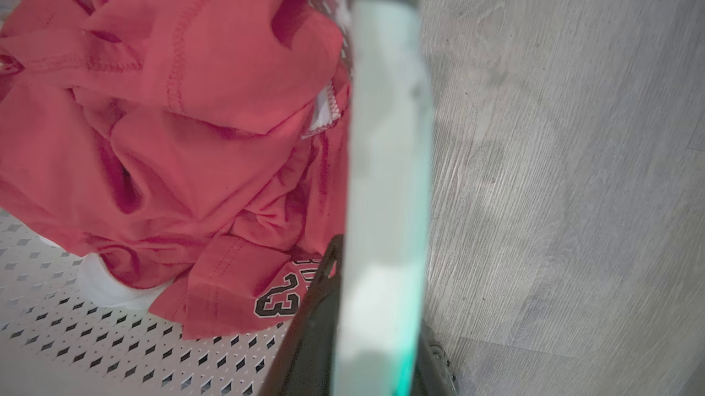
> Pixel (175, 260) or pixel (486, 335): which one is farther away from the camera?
Pixel (486, 335)
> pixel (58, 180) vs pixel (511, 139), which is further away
Pixel (511, 139)
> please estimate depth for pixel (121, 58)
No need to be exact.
~12cm
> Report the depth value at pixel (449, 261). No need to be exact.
~37cm
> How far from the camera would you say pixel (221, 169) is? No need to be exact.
~13cm
